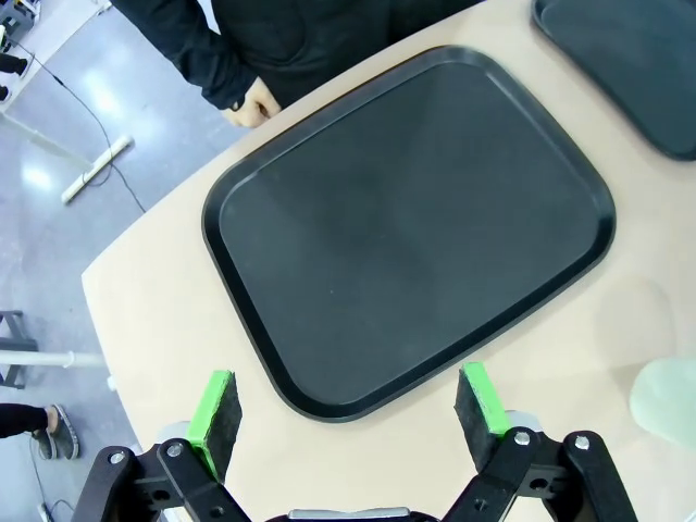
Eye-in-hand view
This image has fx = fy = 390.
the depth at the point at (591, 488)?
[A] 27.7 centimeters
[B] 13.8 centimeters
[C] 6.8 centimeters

C

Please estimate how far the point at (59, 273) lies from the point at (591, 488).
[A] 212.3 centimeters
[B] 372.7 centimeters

A

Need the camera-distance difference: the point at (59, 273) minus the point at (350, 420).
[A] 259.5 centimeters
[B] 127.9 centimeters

B

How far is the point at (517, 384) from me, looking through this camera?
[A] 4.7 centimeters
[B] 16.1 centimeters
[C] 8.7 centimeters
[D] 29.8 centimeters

D

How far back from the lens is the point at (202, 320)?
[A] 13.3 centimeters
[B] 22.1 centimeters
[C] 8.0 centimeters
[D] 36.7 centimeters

D

